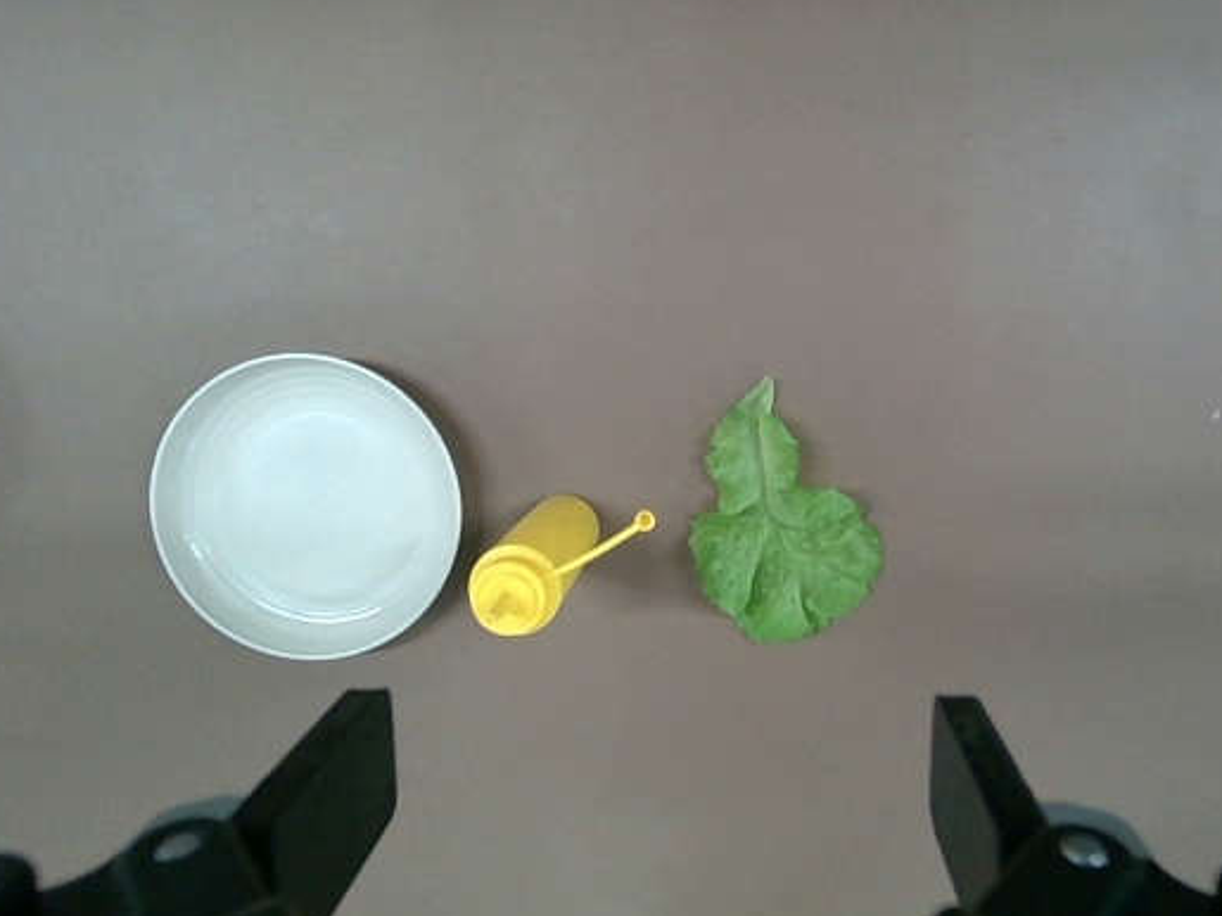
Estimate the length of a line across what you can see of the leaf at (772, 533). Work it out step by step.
Physical size ~ 14.3 cm
Edge pixels: (709, 444), (834, 620)
Size in the image = sqrt((834 - 709)**2 + (620 - 444)**2) = 216 px
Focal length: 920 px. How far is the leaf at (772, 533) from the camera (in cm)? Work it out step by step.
Distance from the camera = focal length * physical size / size in the image = 920 * 14.3 / 216 = 60.9 cm
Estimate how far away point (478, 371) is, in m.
0.597
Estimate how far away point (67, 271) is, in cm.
59.2
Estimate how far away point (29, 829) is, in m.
0.625
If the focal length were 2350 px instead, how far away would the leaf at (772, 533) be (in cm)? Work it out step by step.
Distance from the camera = focal length * physical size / size in the image = 2350 * 14.3 / 216 = 155.6 cm
